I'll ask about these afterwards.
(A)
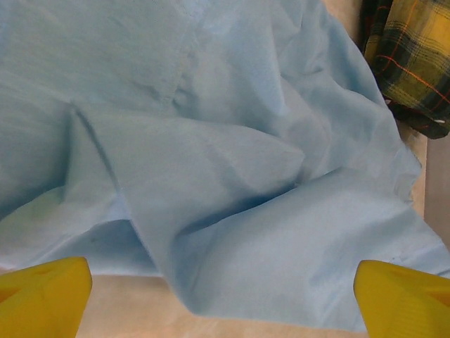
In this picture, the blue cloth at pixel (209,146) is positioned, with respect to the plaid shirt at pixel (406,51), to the left.
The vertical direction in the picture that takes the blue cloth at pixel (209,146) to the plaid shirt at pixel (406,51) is up.
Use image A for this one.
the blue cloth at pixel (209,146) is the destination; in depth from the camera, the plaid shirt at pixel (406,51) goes closer
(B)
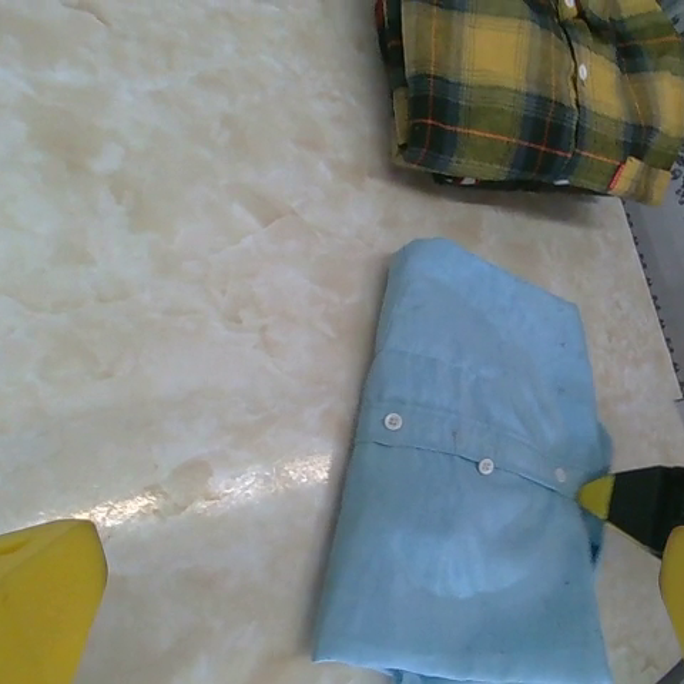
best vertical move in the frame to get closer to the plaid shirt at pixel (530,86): up
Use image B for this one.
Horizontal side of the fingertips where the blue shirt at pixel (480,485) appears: right
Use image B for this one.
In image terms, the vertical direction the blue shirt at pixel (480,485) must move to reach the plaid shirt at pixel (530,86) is up.
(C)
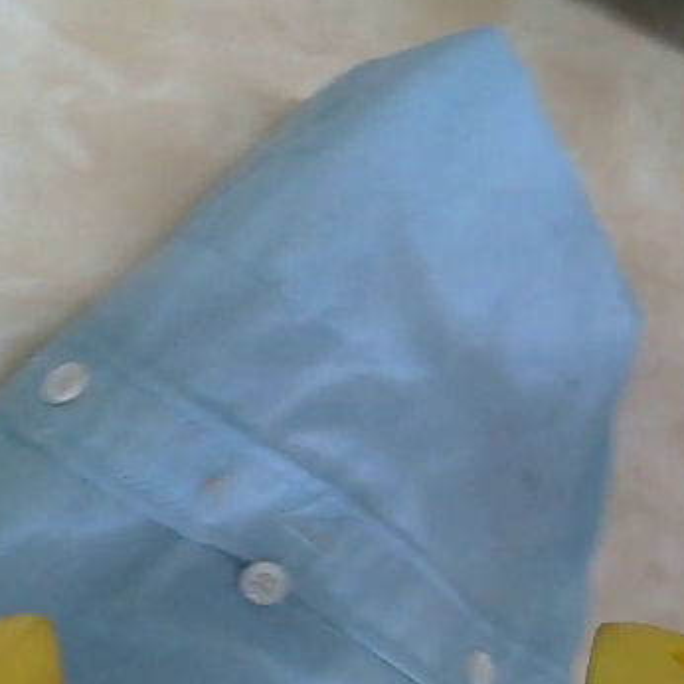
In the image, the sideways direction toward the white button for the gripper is left.
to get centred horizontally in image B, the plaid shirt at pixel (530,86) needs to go left.
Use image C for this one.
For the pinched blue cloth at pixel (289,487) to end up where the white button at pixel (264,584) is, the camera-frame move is 0.6 centimetres to the left, 2.4 centimetres down and 0.3 centimetres back.
